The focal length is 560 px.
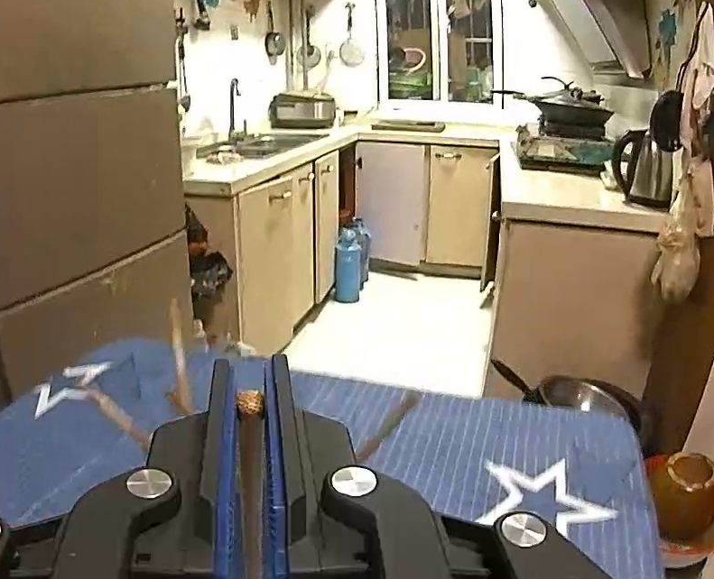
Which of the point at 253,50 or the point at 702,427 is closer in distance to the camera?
the point at 702,427

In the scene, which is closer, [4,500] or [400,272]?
[4,500]

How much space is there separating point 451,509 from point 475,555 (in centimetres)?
48.9

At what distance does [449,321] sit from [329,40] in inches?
72.59

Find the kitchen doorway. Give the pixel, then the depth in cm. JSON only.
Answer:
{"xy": [412, 299], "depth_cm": 285.2}

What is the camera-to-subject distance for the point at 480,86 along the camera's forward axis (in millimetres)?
3223

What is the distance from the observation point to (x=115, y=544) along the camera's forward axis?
0.202 ft

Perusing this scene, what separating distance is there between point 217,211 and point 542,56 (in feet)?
7.466

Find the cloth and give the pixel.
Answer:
[430,480]

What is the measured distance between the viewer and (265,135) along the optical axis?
2.715 metres

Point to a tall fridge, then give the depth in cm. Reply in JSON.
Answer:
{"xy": [69, 65], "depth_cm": 82.6}

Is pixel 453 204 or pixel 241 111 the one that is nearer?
pixel 241 111

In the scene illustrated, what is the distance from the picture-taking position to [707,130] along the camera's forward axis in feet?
3.504

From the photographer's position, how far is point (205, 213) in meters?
1.682

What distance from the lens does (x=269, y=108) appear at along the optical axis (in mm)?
3017

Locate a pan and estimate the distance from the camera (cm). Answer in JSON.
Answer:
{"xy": [583, 394], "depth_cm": 147.9}

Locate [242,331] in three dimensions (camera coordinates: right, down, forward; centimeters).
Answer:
(-38.1, 14.3, 183.8)

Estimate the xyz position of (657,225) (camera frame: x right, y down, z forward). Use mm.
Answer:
(822, -144, 1341)

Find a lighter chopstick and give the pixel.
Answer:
(251,516)

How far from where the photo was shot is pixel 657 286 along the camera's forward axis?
1284 mm

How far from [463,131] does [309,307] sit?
1.323 m

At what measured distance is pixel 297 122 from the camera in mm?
2991
